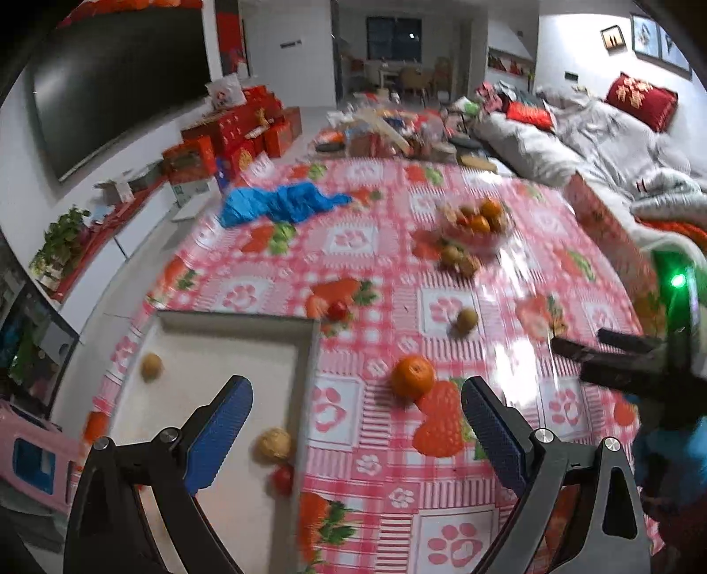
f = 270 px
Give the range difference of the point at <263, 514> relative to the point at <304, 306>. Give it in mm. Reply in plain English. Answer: Close to -146 millimeters.
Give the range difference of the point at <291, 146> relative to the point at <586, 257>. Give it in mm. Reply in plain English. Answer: Close to 1902 millimeters.
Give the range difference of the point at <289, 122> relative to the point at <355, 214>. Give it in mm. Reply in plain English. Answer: Close to 1727 millimeters.
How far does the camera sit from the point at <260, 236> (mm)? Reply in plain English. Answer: 404 millimeters.
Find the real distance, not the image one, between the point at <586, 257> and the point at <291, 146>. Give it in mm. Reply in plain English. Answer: ~2585 millimeters
